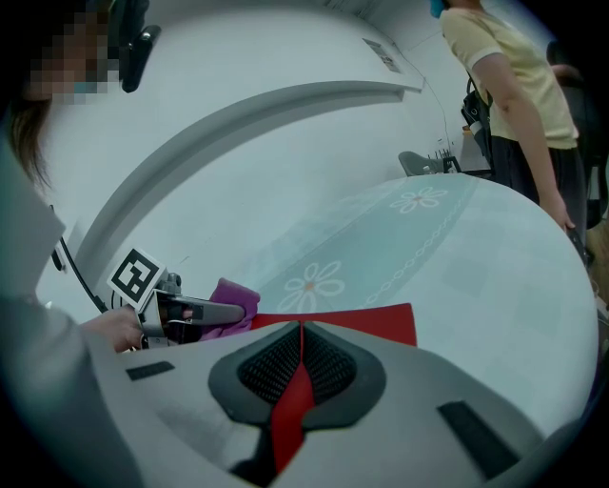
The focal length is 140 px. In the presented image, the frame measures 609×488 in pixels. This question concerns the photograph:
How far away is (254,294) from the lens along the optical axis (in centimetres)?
20.8

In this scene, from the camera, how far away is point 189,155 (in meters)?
0.553

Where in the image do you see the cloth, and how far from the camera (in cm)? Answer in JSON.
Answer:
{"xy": [234, 295], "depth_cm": 19.6}

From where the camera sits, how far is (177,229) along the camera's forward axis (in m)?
0.599

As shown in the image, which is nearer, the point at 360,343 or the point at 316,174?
the point at 360,343

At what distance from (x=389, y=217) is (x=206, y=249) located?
0.819 metres

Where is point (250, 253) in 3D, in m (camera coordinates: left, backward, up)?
(0.301, -0.779, -0.035)

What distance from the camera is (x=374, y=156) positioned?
39.48 inches

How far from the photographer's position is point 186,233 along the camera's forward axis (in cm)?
62.4

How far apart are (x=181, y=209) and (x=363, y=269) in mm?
845

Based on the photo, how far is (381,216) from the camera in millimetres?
354

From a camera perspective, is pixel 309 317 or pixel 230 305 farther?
pixel 230 305

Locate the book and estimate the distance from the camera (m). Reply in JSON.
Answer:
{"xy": [372, 323], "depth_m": 0.108}

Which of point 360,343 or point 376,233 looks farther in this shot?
point 376,233

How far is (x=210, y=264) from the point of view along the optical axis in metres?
0.699

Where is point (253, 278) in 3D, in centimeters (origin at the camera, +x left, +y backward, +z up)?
(18.7, -50.7, -11.8)

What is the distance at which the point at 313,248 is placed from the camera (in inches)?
16.90

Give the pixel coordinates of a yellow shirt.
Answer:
(533,84)

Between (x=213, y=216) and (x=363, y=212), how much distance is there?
70.4 centimetres

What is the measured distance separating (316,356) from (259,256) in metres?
0.664
